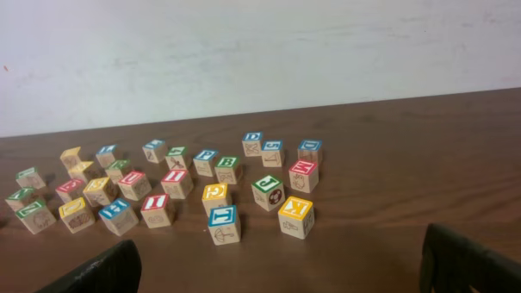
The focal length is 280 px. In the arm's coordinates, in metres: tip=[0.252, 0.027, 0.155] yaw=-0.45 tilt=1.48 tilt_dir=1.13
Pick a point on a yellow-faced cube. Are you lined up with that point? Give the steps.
Yellow-faced cube: pixel (75, 214)
Spot straight below the gripper: below the picture
Gap right in the picture: about -0.278 m
Gap up in the picture: about 0.209 m
Picture right, in the arm's axes = (cos(yaw), sin(yaw)) = (cos(-0.45), sin(-0.45)) = (0.900, -0.435)
Picture up, in the arm's axes = (-sin(yaw), cos(yaw)) = (0.435, 0.900)
Move = gap right * picture right + gap up * picture up = -0.278 * (0.900, -0.435) + 0.209 * (0.435, 0.900) = (-0.159, 0.309) m
Goal = tip + move = (0.252, 0.027) + (-0.159, 0.309) = (0.093, 0.336) m
Length of the move = sqrt((-0.159)^2 + 0.309^2) = 0.348 m
Lined up (within 0.02 m)? 0.348 >= 0.02, so no
